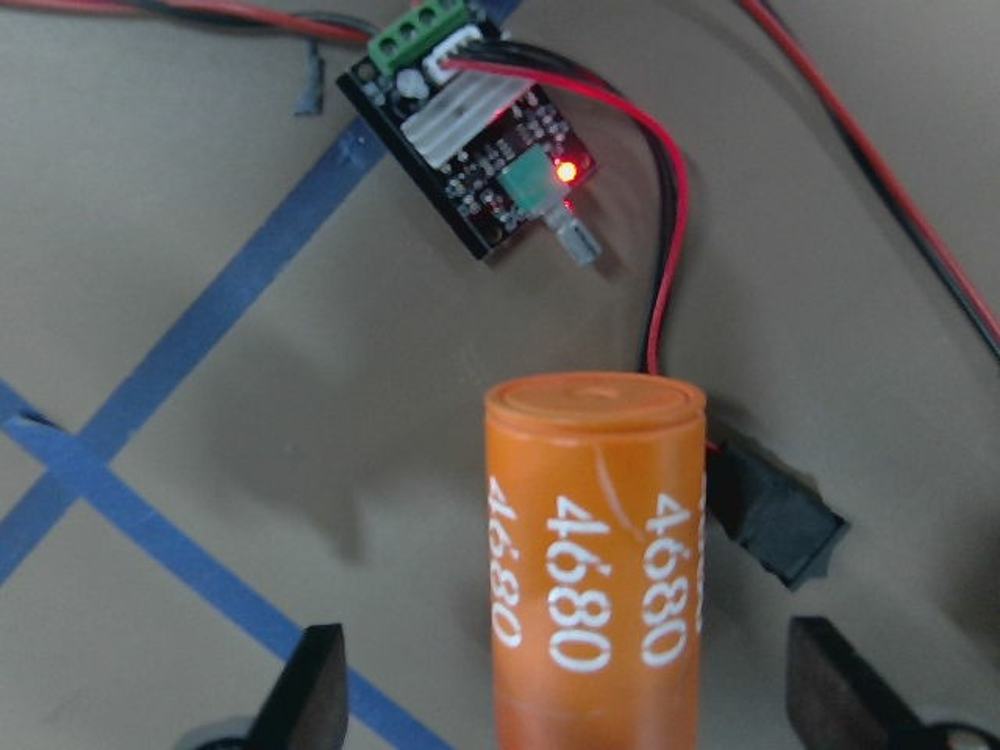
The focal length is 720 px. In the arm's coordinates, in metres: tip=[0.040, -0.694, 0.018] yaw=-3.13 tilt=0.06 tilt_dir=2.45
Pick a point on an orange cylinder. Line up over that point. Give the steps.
Orange cylinder: at (596, 453)
Where the gripper would land: (560, 637)
Offset right in the picture: about 0.005 m
Offset up in the picture: about 0.047 m
Picture right, in the arm's axes = (cos(yaw), sin(yaw)) = (cos(-3.13), sin(-3.13)) = (-1.000, -0.012)
Picture up, in the arm's axes = (-sin(yaw), cos(yaw)) = (0.012, -1.000)
Move = offset right * picture right + offset up * picture up = 0.005 * (-1.000, -0.012) + 0.047 * (0.012, -1.000) = (-0.004, -0.047) m
Goal = tip + move = (0.040, -0.694) + (-0.004, -0.047) = (0.036, -0.741) m
Distance to move = sqrt((-0.004)^2 + (-0.047)^2) = 0.047 m
Lined up already (within 0.02 m)? 0.047 >= 0.02, so no
